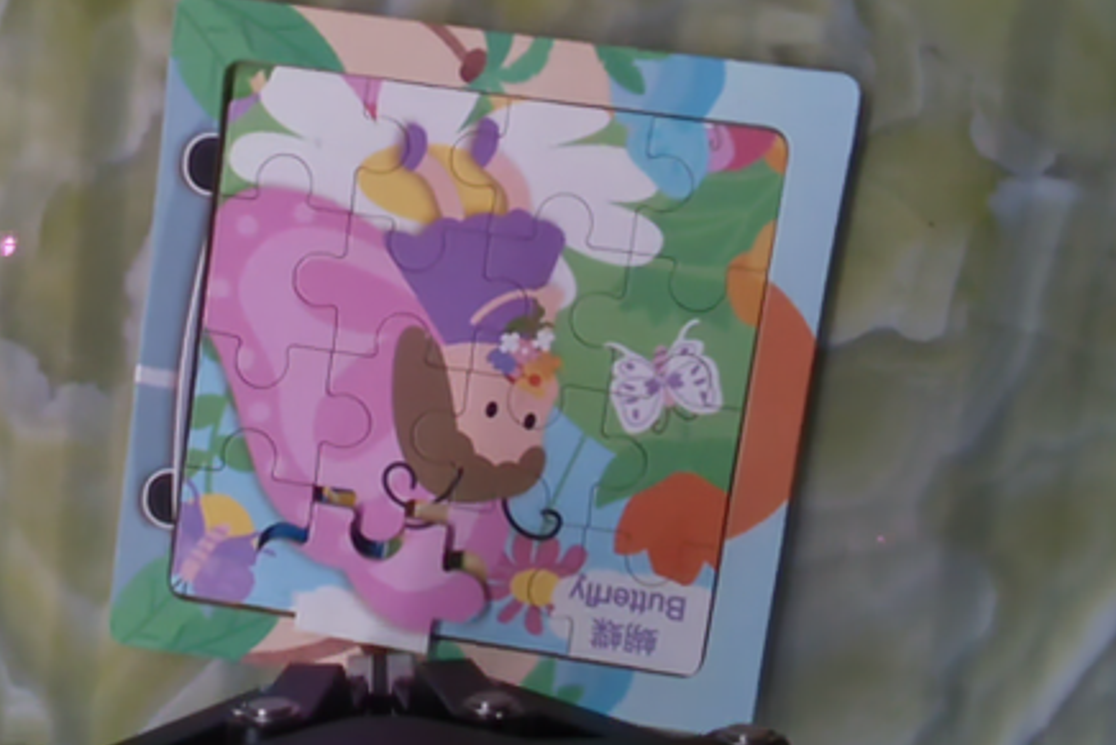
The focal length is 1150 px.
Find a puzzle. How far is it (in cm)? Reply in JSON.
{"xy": [469, 318], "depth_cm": 25.6}
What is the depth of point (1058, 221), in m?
0.253
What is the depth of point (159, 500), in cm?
26.5
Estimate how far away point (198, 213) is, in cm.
25.8
